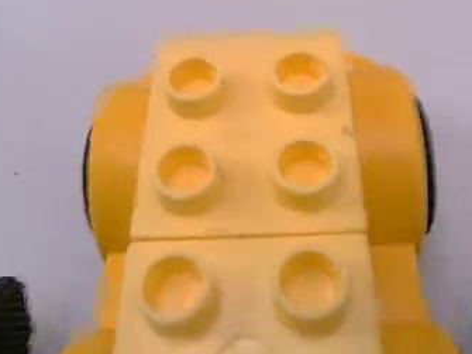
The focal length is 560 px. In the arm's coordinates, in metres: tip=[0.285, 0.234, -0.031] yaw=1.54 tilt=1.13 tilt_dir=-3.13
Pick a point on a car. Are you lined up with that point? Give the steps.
Car: at (247, 236)
Spot straight below the gripper: (256, 305)
Error right in the picture: about 0.001 m
Error up in the picture: about 0.000 m
Picture right, in the arm's axes = (cos(yaw), sin(yaw)) = (cos(1.54), sin(1.54)) = (0.031, 1.000)
Picture up, in the arm's axes = (-sin(yaw), cos(yaw)) = (-1.000, 0.031)
Move = error right * picture right + error up * picture up = 0.001 * (0.031, 1.000) + 0.000 * (-1.000, 0.031) = (0.000, 0.001) m
New position = tip + move = (0.285, 0.234) + (0.000, 0.001) = (0.285, 0.235) m
Length of the move = sqrt(0.000^2 + 0.001^2) = 0.001 m
Lined up (within 0.02 m)? 0.001 < 0.02, so yes
